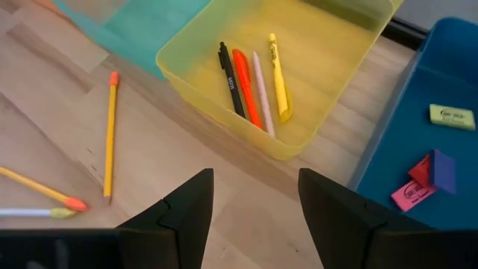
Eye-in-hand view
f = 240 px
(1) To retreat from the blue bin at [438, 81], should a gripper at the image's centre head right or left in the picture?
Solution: left
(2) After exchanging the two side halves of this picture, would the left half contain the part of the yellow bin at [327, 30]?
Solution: yes
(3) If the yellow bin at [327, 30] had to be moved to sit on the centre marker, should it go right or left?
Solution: left
